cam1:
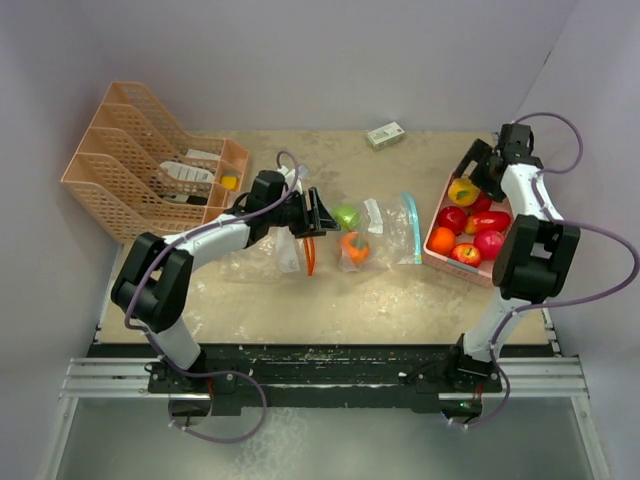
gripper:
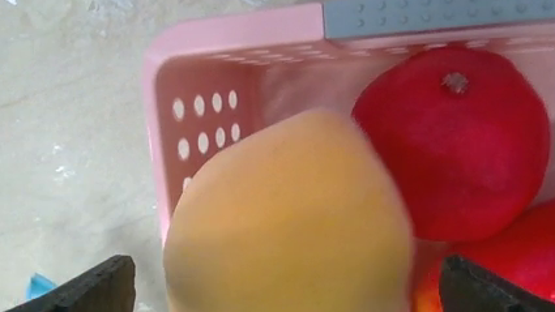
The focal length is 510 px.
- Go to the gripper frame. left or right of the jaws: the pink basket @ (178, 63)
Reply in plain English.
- Relative to my fingers, the pink basket @ (178, 63) is on my left.
